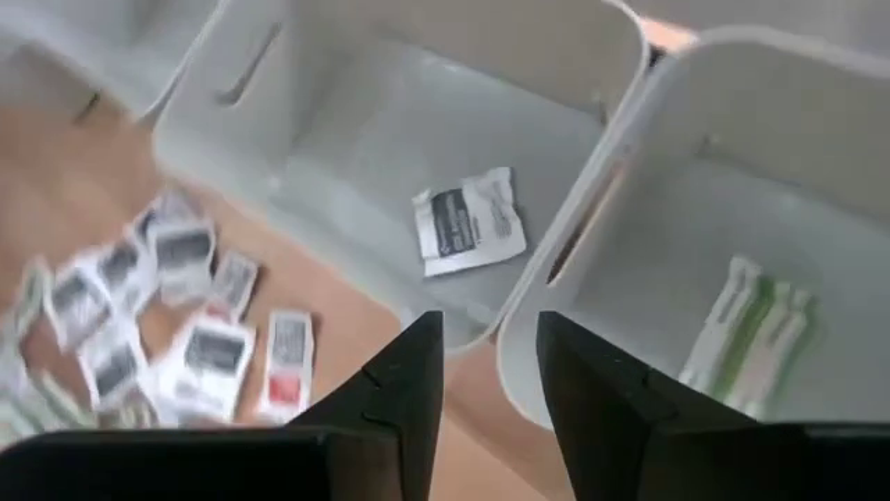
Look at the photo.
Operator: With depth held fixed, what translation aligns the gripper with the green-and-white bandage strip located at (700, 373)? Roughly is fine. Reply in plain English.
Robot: Needs 95 millimetres to the right and 61 millimetres down to point at the green-and-white bandage strip located at (700, 373).
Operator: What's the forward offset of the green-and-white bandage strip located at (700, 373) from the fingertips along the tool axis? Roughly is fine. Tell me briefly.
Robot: 65 millimetres forward.
